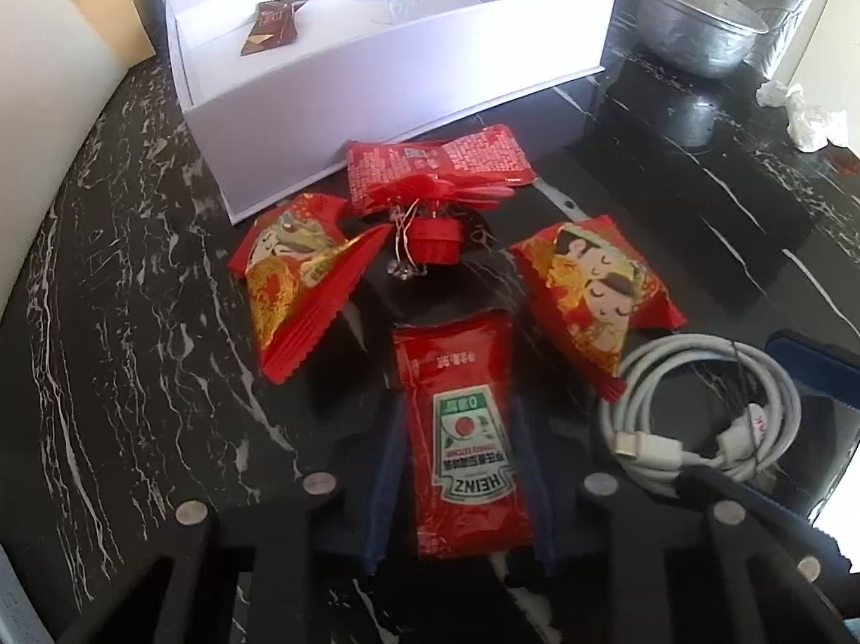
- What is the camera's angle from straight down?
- about 26°
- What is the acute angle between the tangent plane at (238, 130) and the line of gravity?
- about 0°
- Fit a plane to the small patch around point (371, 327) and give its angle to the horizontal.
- about 0°
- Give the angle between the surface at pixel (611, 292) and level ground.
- about 11°
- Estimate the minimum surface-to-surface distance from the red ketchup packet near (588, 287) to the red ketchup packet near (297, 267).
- about 3.5 cm
